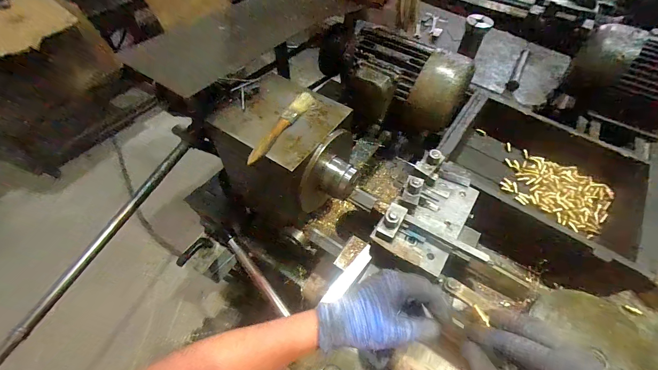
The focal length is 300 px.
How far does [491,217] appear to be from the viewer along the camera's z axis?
0.660m

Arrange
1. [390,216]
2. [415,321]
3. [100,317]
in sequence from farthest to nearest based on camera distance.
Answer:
[100,317]
[390,216]
[415,321]

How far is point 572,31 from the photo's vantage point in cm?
90.5

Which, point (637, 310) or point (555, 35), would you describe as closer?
point (637, 310)

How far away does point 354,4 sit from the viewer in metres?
0.851

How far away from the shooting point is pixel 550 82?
2.682ft

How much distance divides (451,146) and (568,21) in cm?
65.7

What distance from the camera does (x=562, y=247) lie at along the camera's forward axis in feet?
1.983

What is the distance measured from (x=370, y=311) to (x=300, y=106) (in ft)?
1.034

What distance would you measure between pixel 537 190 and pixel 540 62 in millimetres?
403

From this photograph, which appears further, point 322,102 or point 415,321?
point 322,102

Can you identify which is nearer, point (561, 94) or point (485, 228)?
point (485, 228)

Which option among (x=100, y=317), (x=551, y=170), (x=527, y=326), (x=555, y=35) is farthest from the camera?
(x=100, y=317)

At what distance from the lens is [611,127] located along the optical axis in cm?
72.6

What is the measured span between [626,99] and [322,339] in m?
0.872

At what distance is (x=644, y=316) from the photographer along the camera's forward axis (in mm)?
594

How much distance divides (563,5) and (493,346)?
3.565 ft

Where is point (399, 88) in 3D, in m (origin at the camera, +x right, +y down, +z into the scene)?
(0.153, -0.210, 0.651)

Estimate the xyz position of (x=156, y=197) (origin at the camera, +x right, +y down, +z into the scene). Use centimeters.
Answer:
(-73.9, 5.4, 128.1)

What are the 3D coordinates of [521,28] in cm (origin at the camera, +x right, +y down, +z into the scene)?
(66.4, -53.9, 102.9)

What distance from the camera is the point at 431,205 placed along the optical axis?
48.7cm

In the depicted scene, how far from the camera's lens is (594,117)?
738mm

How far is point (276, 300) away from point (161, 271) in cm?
125.4
